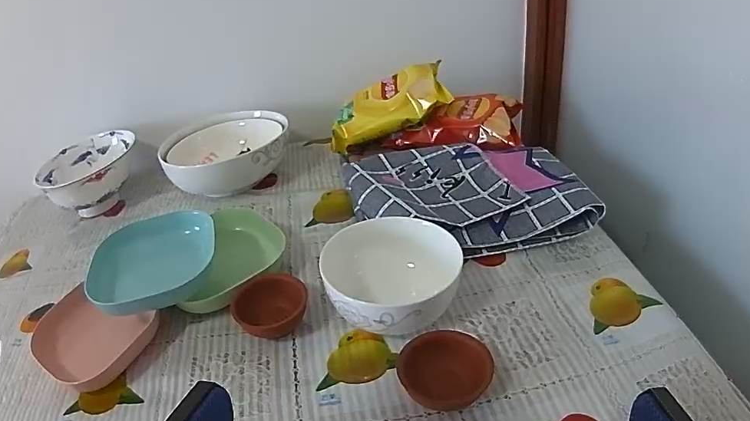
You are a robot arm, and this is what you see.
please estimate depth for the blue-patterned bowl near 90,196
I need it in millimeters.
Around 535 millimeters.

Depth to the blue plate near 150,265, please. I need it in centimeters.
The blue plate near 150,265 sits about 42.7 centimeters away.

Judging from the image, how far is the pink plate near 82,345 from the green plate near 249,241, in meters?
I get 0.225 meters.

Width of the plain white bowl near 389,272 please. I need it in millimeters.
Around 118 millimeters across.

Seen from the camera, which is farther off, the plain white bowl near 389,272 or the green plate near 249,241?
It would be the green plate.

